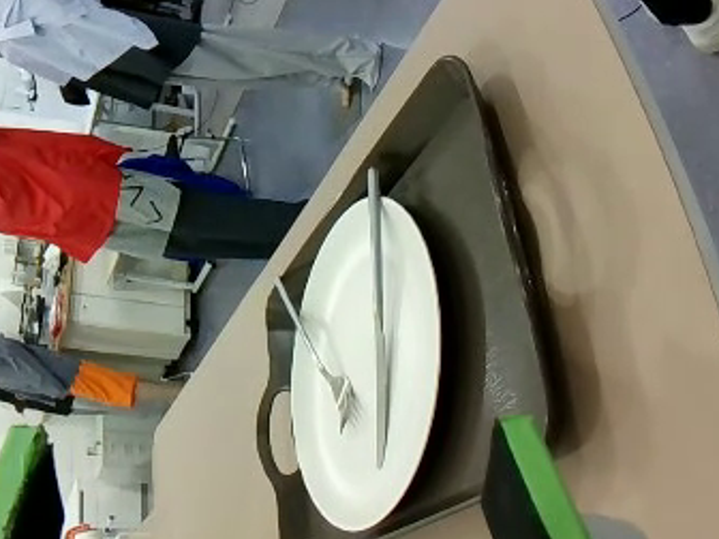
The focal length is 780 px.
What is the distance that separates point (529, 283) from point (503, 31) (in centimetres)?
18.8

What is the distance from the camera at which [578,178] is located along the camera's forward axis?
0.424 metres

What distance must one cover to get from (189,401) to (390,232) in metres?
0.652

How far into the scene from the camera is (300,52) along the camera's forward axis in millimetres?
2598

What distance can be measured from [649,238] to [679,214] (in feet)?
0.072

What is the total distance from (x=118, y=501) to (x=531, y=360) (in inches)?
203.67

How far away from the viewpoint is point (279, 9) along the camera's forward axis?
3815 mm

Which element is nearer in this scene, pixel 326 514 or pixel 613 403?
pixel 613 403

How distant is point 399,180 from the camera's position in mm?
611

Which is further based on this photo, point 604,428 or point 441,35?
point 441,35

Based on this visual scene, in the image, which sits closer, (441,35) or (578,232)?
(578,232)

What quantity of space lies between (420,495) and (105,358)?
4656 millimetres

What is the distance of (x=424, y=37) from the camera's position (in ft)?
2.012

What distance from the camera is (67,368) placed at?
4541 mm

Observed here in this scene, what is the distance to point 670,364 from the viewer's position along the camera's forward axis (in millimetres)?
346

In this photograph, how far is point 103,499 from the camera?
16.349 feet

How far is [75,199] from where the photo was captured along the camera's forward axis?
2.511m

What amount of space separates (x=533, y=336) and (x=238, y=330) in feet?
1.992

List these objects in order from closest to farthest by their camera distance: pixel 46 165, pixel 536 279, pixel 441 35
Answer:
pixel 536 279, pixel 441 35, pixel 46 165

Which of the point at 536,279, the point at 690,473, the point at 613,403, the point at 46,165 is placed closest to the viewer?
the point at 690,473

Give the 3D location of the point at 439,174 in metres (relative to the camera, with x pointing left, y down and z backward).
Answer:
(-0.058, -0.068, -0.555)

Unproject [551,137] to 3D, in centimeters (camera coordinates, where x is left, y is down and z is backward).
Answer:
(-11.6, -7.8, -45.3)

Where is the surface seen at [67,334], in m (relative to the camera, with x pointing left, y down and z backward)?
(1.763, 0.408, -4.466)
